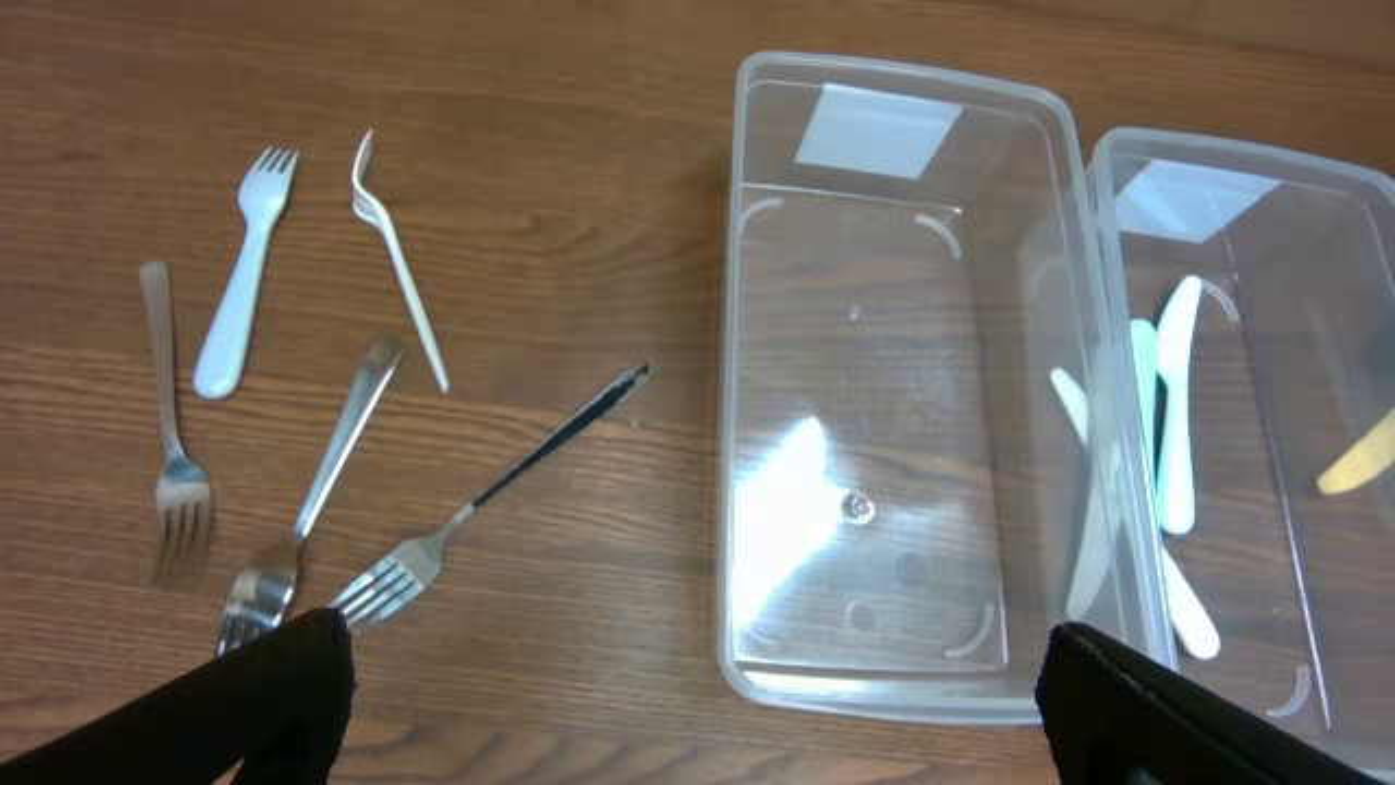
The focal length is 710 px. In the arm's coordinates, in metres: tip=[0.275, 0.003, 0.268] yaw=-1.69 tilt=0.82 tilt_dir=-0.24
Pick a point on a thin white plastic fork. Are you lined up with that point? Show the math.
Thin white plastic fork: at (397, 262)
Spot straight below the gripper: (619, 653)
Error right in the picture ≈ -0.138 m
Error up in the picture ≈ 0.207 m
Picture right, in the arm's axes = (cos(yaw), sin(yaw)) = (cos(-1.69), sin(-1.69)) = (-0.119, -0.993)
Picture up, in the arm's axes = (-sin(yaw), cos(yaw)) = (0.993, -0.119)
Move = error right * picture right + error up * picture up = -0.138 * (-0.119, -0.993) + 0.207 * (0.993, -0.119) = (0.222, 0.112) m
Goal = tip + move = (0.275, 0.003) + (0.222, 0.112) = (0.497, 0.115) m
Length of the move = sqrt(0.222^2 + 0.112^2) = 0.249 m
Lined up (within 0.02 m)? 0.249 >= 0.02, so no
